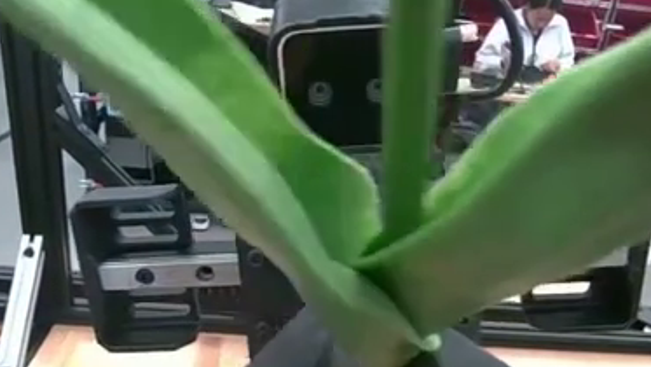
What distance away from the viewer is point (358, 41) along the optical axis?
6.96 inches

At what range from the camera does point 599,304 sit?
0.190m

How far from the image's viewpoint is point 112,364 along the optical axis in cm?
54.7

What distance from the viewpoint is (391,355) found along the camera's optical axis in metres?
0.086

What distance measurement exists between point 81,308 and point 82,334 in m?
0.033

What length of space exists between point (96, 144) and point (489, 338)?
18.76 inches

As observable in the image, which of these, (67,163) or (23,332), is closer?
(23,332)

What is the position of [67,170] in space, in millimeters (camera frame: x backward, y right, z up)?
(-616, -285, 14)

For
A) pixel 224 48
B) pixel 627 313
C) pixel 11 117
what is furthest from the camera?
pixel 11 117

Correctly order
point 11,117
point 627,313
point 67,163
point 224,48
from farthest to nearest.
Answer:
point 67,163, point 11,117, point 627,313, point 224,48

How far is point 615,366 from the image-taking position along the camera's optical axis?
2.097 ft

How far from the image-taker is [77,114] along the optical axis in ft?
1.763

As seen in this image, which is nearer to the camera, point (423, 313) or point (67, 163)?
point (423, 313)

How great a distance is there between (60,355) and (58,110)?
0.243 metres

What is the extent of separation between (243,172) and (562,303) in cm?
16.4

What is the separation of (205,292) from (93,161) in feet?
1.305

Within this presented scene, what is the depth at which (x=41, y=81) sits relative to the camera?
51.2cm

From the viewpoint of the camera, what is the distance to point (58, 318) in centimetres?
59.4

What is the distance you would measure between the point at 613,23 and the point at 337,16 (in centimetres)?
433.2

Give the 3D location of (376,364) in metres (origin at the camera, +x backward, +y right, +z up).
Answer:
(-0.087, 0.008, -0.029)

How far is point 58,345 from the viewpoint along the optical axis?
1.850 ft

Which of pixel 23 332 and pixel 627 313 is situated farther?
pixel 23 332

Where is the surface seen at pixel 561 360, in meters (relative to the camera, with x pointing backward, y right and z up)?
(-0.634, 0.268, -0.202)
